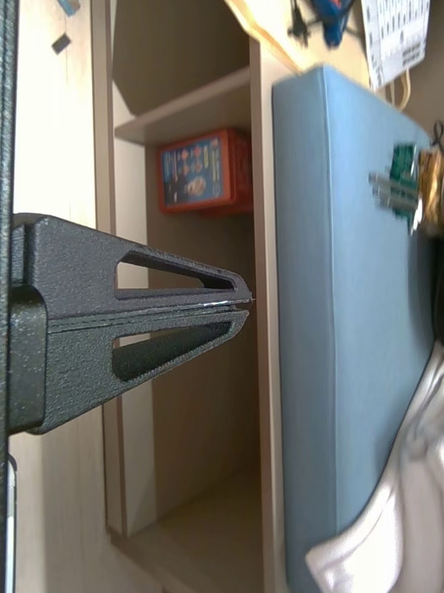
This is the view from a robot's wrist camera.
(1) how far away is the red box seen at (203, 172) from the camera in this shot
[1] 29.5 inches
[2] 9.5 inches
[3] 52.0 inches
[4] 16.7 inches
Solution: [1] 29.5 inches
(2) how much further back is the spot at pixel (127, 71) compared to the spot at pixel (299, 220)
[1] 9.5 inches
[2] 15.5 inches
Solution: [1] 9.5 inches
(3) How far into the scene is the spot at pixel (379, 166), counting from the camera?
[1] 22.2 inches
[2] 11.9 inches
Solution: [1] 22.2 inches
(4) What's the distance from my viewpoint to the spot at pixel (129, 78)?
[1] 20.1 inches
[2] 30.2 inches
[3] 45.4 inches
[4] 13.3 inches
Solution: [2] 30.2 inches
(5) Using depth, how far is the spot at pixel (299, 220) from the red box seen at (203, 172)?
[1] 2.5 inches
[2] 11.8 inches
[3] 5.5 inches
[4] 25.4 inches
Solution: [2] 11.8 inches
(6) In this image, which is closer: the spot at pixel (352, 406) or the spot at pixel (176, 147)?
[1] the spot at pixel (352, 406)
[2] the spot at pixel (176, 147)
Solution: [1] the spot at pixel (352, 406)
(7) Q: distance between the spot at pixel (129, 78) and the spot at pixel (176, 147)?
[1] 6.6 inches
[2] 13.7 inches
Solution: [1] 6.6 inches
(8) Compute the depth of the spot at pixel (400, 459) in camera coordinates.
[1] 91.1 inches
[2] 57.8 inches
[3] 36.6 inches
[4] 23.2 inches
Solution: [4] 23.2 inches
